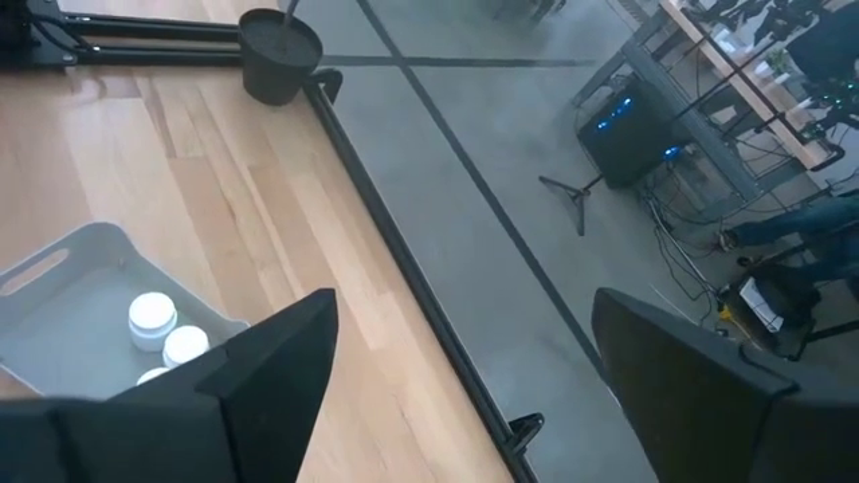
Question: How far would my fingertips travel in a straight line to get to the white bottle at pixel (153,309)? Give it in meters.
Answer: 0.403 meters.

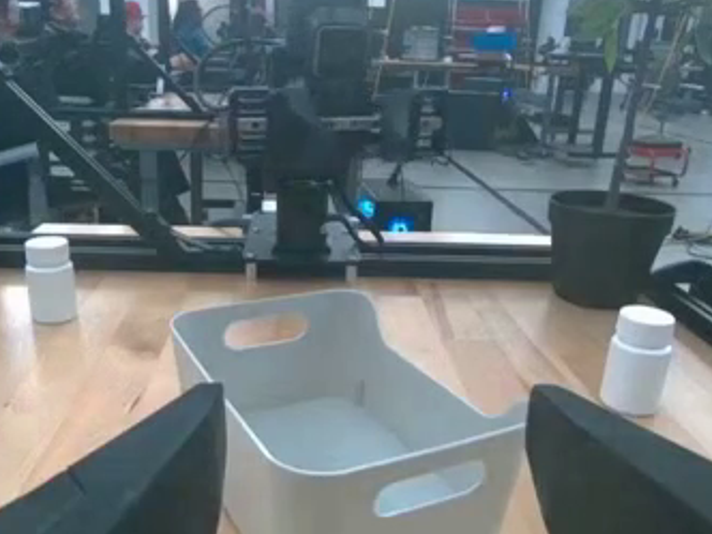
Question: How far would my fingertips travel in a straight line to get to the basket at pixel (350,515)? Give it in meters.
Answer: 0.200 meters.

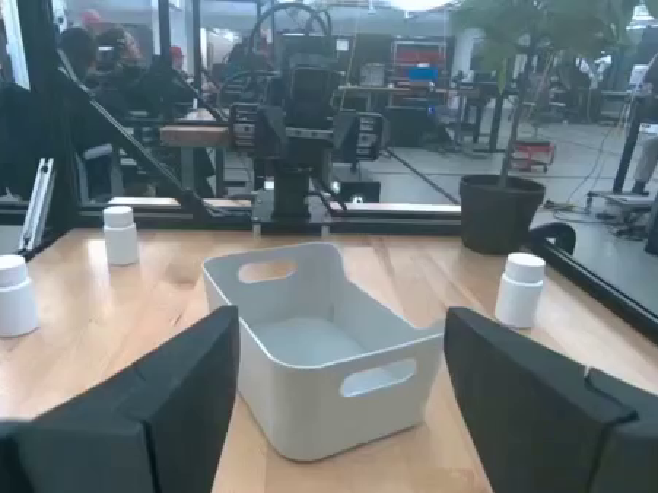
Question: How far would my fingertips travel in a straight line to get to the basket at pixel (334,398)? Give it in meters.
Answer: 0.204 meters.

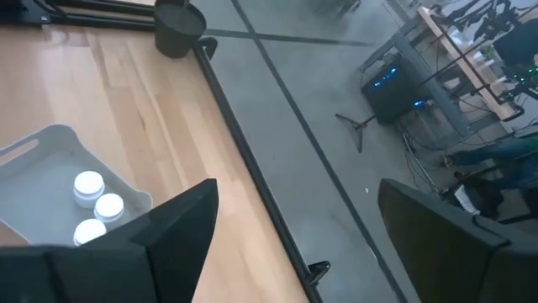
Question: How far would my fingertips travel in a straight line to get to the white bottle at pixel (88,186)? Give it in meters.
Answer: 0.401 meters.

